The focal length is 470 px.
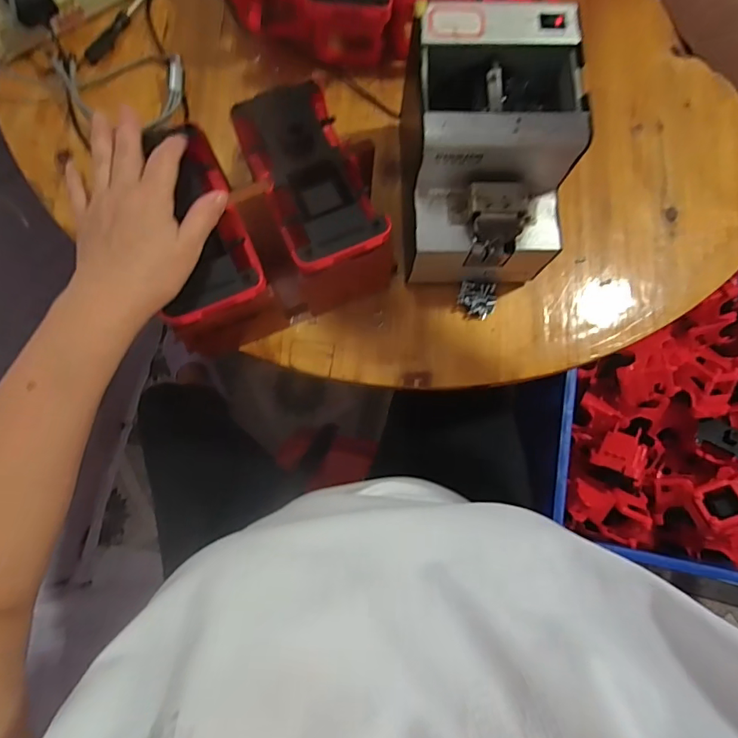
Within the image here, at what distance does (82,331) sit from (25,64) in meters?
0.41

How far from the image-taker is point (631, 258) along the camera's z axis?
48.7 cm

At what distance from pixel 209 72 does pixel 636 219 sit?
479 millimetres

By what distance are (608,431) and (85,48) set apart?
94.7 cm

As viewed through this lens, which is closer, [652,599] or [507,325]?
[652,599]

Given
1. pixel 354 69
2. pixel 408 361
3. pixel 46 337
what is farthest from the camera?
pixel 354 69

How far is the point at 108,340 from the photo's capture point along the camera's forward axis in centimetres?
30.2

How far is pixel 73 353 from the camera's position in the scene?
0.29 metres

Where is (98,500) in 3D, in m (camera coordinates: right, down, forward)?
(-0.660, 0.321, 1.169)

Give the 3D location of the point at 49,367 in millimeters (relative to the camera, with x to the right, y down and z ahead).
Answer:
(-191, -1, 286)

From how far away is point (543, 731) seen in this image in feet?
0.52

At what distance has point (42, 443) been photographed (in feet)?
0.95

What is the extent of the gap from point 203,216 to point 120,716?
28.8cm

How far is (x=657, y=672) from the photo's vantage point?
17.6cm

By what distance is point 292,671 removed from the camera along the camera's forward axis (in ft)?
0.61

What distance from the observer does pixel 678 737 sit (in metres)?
0.15

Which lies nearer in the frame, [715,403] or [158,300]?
[158,300]

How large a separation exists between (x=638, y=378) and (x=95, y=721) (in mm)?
856

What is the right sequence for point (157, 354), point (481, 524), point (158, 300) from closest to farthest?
1. point (481, 524)
2. point (158, 300)
3. point (157, 354)

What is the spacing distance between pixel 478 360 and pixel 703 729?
32.6cm

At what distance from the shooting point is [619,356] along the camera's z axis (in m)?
0.87

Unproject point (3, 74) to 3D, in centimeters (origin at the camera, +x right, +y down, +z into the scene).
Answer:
(-38.1, -30.7, 49.2)

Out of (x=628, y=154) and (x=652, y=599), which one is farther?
(x=628, y=154)
